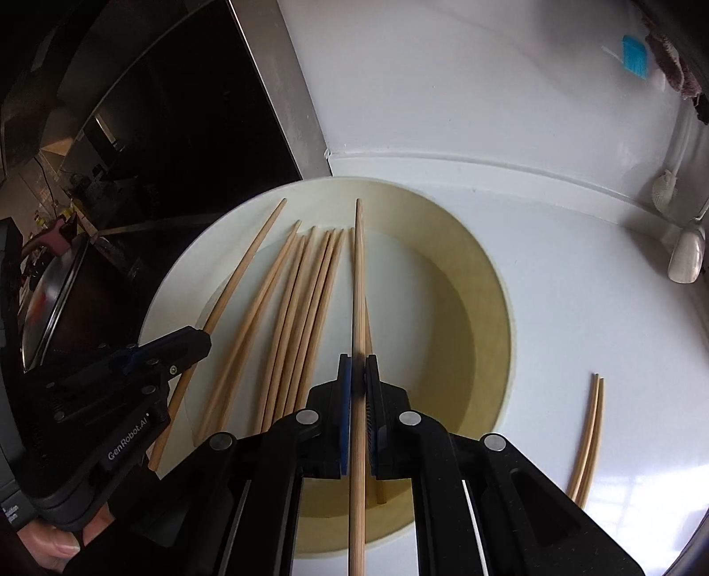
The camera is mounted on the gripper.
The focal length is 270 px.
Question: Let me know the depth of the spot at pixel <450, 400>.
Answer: 169 millimeters

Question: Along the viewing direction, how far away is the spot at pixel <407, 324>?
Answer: 204 millimeters

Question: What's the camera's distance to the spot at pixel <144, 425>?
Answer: 75 millimeters

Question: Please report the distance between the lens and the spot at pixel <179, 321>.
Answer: 227 millimeters

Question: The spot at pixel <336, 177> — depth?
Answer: 224 millimeters

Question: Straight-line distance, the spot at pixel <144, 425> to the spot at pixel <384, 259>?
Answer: 213 millimeters

